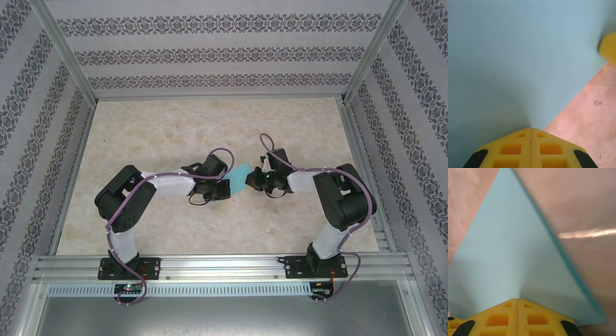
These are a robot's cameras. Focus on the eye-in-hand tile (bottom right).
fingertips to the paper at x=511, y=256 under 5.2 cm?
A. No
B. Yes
B. Yes
